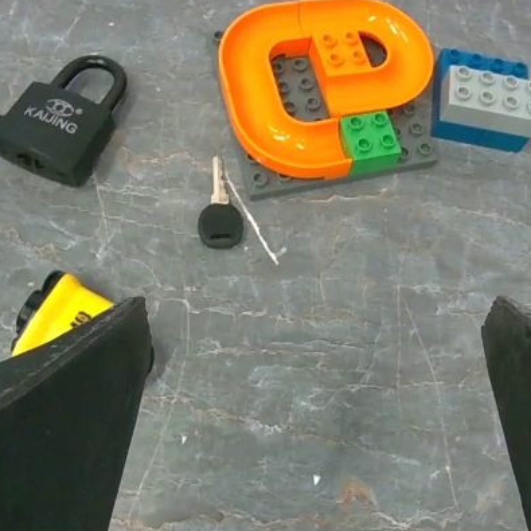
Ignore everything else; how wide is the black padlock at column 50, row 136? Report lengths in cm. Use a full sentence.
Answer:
A gripper closing on the black padlock at column 50, row 136 needs an opening of about 5 centimeters.
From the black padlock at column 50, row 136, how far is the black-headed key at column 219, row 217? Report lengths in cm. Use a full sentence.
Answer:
The segment joining the black padlock at column 50, row 136 and the black-headed key at column 219, row 217 has a length of 11 centimeters.
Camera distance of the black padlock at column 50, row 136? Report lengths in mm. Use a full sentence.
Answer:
The depth of the black padlock at column 50, row 136 is 328 millimeters.
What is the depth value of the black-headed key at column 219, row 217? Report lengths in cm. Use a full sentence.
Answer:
The z-distance from the camera to the black-headed key at column 219, row 217 is 35 centimeters.
